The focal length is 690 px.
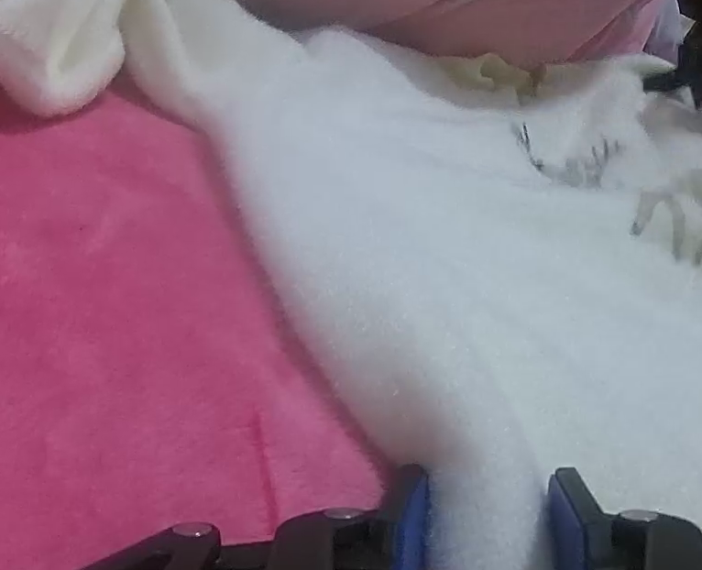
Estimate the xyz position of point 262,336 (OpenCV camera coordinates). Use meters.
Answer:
(-0.024, 0.014, 0.186)

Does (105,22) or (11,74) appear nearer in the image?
(11,74)

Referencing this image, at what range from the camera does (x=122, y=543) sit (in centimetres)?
11.6

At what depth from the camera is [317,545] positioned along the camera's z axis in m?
0.092

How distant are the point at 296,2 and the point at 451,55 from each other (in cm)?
14.1

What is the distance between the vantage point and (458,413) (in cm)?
15.3

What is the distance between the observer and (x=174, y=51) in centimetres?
29.6

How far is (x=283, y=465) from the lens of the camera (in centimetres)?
14.8

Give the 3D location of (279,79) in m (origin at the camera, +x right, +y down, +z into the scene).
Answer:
(-0.037, -0.099, 0.325)

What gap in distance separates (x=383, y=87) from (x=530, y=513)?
308 millimetres

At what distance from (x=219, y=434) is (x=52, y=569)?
52mm

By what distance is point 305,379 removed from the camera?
0.176 m

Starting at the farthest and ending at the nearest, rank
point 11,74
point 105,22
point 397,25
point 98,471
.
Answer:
point 397,25 → point 105,22 → point 11,74 → point 98,471

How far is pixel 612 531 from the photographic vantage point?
0.325ft

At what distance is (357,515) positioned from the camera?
105mm

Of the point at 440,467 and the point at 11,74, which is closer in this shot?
the point at 440,467

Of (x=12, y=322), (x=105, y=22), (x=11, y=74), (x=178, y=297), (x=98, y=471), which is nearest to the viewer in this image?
(x=98, y=471)

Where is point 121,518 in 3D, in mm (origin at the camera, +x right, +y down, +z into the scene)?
(-45, 43, 120)

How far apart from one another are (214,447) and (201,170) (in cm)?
14.2

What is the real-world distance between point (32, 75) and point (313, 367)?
0.166 m

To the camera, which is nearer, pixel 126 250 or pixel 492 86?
pixel 126 250

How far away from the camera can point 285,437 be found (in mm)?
155

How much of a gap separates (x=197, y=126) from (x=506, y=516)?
218 millimetres
